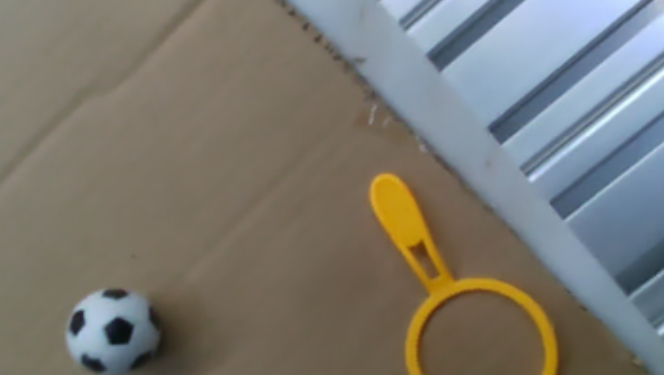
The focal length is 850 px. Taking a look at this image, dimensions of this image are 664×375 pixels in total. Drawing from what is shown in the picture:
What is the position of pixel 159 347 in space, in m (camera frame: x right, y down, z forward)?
(-0.073, 0.068, 0.367)

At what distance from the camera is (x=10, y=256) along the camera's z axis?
384 millimetres

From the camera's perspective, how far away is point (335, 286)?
1.152 feet

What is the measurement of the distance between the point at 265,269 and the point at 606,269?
139mm

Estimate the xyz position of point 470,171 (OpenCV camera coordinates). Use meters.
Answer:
(0.056, -0.007, 0.346)

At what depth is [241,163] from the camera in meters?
0.36

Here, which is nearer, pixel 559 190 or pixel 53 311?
pixel 559 190

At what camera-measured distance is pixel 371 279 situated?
0.35 meters

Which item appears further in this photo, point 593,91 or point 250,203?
point 250,203

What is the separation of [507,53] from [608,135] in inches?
2.07

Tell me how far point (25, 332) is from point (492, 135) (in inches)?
8.58

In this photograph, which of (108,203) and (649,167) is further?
(108,203)

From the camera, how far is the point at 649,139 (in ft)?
1.09

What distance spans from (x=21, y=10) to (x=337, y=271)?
0.582ft

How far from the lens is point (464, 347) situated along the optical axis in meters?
0.34

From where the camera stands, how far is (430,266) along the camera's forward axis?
1.122 feet

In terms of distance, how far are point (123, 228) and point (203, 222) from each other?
0.04 metres

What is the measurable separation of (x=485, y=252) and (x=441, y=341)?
1.58 inches

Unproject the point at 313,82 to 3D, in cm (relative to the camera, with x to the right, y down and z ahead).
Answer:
(-0.8, -4.3, 35.7)

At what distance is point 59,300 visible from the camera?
37.8 cm

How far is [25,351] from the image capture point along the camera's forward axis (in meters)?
0.38
